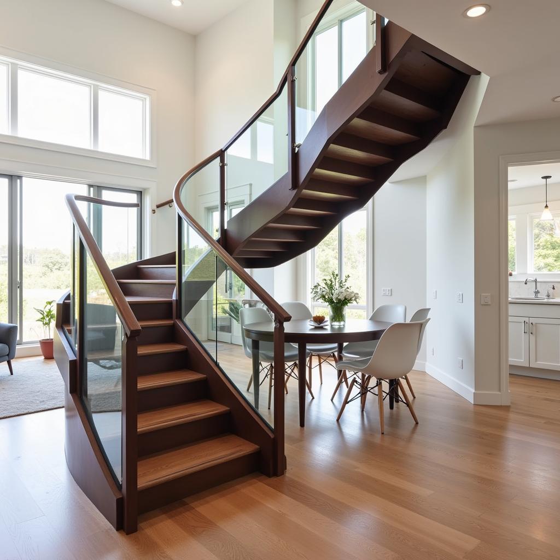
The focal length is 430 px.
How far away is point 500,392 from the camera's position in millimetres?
4152

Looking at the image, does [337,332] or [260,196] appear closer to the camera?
[337,332]

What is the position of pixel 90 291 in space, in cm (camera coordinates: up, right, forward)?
(-7, -114, 261)

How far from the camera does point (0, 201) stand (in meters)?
6.65

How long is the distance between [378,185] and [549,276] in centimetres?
321

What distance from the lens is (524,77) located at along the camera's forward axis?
10.8 ft

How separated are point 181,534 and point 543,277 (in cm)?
608

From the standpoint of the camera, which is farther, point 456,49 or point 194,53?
point 194,53

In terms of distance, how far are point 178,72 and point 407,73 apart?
6433mm

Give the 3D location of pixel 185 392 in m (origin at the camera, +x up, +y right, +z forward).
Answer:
(-0.78, -0.66, 3.02)

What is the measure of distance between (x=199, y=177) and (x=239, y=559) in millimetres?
4059

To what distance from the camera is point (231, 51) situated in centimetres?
793

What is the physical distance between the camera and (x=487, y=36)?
109 inches

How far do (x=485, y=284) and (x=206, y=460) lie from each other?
308cm

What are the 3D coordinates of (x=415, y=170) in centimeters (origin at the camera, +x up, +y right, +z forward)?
(139, 171, 549)

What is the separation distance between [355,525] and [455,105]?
3.65 metres

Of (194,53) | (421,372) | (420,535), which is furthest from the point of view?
(194,53)

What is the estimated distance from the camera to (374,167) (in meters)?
4.73

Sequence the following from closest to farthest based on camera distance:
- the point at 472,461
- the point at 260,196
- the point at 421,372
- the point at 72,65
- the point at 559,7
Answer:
1. the point at 559,7
2. the point at 472,461
3. the point at 260,196
4. the point at 421,372
5. the point at 72,65

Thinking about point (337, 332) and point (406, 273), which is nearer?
point (337, 332)

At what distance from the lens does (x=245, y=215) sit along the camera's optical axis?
4.94 m

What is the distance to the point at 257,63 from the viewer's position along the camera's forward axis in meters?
7.36

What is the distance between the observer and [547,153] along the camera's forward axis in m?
4.08
